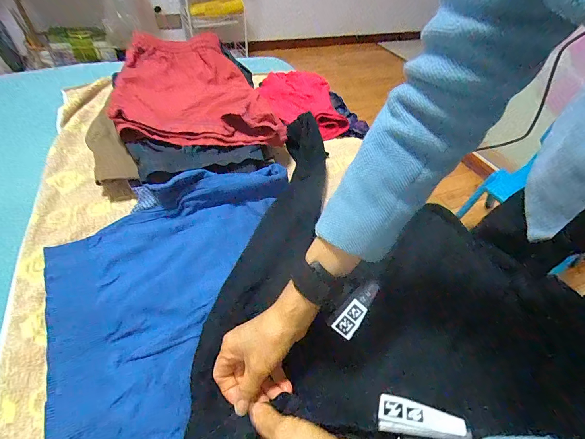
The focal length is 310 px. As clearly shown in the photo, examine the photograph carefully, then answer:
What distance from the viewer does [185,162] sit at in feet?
1.710

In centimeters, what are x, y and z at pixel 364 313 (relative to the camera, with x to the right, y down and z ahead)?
(7.2, 9.5, 31.1)

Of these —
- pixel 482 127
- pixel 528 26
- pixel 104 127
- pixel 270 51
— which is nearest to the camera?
pixel 528 26

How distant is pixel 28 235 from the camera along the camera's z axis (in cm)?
44.2

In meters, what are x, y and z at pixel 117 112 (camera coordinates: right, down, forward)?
(-0.276, -0.169, 0.489)

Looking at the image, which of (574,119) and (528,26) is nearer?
(528,26)

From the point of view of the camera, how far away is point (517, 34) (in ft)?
0.648

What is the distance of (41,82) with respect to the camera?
875 mm

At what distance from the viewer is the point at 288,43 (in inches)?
94.10

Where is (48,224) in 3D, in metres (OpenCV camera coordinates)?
(-0.362, 0.008, 0.461)

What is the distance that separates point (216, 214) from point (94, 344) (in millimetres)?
233

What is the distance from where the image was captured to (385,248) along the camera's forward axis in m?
0.301

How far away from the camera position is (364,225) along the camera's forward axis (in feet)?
0.923

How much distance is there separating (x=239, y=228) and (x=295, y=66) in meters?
2.450

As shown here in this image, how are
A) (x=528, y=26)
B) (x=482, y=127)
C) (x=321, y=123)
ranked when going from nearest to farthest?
1. (x=528, y=26)
2. (x=482, y=127)
3. (x=321, y=123)

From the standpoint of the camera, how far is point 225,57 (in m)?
0.729

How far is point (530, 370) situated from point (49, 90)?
1.262 metres

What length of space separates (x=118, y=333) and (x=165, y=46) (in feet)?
2.127

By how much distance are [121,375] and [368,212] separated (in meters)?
0.306

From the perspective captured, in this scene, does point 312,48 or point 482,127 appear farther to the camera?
point 312,48

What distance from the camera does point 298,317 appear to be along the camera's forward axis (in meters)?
0.306

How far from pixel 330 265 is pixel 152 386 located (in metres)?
0.224

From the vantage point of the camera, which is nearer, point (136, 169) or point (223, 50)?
point (136, 169)
